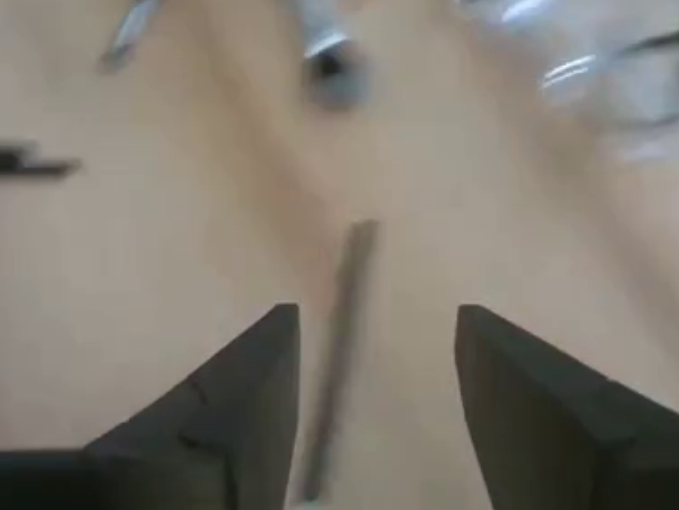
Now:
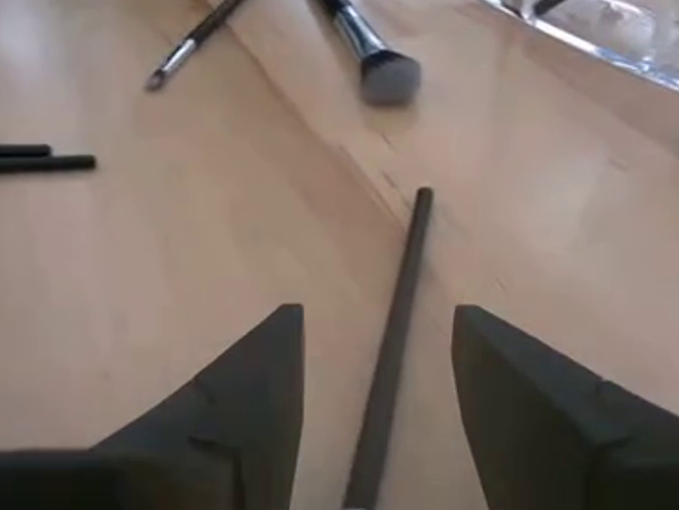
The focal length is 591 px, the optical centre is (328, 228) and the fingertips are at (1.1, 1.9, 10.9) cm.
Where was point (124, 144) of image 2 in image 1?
[95, 138]
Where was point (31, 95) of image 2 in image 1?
out of view
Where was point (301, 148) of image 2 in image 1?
[260, 151]
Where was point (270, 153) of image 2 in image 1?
[230, 159]
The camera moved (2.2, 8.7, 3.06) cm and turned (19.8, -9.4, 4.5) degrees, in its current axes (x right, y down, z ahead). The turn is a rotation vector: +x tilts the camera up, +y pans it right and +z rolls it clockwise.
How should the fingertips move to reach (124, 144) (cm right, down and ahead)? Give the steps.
Match in image 1: (95, 138)
Lens distortion: small
Corrected for the turn = (95, 138) rotated by (-19.8, 9.4, -4.5) degrees = (202, 358)
Disparity in y = 358 - 144 = 214 px
Pixels from centre = 358 - 228 = 130 px
Depth = (focal length * move down - pixels from centre * move ahead) / disparity = (591 * 8.7 - 130 * 3.06) / 214 = (5141.7 - 397.8) / 214 = 4743.9 / 214 = 22.2 cm
Right of the camera = (x - centre x) * depth / focal length = (124 - 328) * 22.2 / 591 = -7.7 cm
Down from the camera = (y - centre y) * depth / focal length = (144 - 228) * 22.2 / 591 = -3.2 cm
Offset = (right, down, depth) - fingertips = (-7.7, -3.2, 22.2) - (1.1, 1.9, 10.9) = (-8.8, -5.1, 11.3) cm
Would the fingertips close on that exact spot? no
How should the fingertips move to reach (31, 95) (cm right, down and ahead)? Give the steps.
Match in image 1: out of view, so can't triangulate
Depth by eye ≈ 24.6 cm
Right of the camera ≈ -12.5 cm
Down from the camera ≈ -5.6 cm
Offset = (right, down, depth) - fingertips = (-12.5, -5.6, 24.6) - (1.1, 1.9, 10.9) = (-13.6, -7.5, 13.7) cm
Would the fingertips close on that exact spot? no
